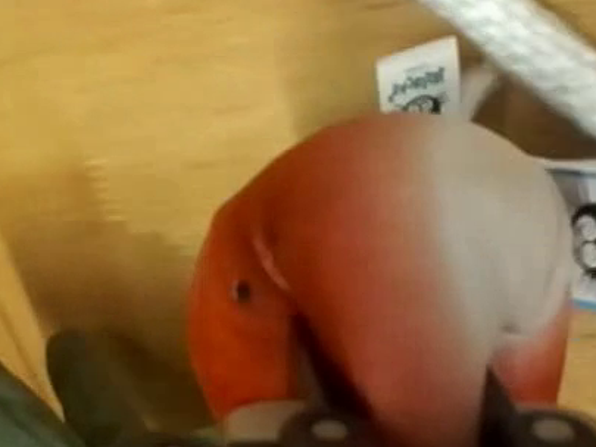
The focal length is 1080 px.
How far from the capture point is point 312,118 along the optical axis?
24.4 centimetres

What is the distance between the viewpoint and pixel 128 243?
0.28 m

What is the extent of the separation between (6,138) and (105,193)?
0.105 feet

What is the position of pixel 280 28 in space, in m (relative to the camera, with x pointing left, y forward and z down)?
(0.004, 0.236, -0.042)

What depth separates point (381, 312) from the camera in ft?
0.49

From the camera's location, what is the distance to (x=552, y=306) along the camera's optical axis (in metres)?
0.16

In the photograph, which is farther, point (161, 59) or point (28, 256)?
point (28, 256)

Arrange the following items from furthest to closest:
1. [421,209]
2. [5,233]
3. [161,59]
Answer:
[5,233] → [161,59] → [421,209]

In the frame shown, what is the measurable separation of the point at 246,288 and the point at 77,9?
117 mm

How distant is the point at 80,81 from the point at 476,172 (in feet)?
0.43

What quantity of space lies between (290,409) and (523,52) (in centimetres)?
9.8

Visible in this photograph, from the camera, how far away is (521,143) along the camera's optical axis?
8.90 inches

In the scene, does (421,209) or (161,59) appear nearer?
(421,209)

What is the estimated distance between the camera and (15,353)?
1.064 ft

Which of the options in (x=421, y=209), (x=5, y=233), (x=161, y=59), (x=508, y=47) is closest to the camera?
(x=421, y=209)

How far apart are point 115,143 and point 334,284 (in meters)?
0.13

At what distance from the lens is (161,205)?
27.3 cm

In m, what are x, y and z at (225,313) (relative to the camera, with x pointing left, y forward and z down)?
(0.011, 0.169, 0.014)

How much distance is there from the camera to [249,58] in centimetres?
24.3

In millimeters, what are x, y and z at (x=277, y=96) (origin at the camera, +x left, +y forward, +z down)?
(5, 244, -29)

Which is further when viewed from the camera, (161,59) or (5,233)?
(5,233)

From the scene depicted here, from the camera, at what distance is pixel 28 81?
27.1 centimetres
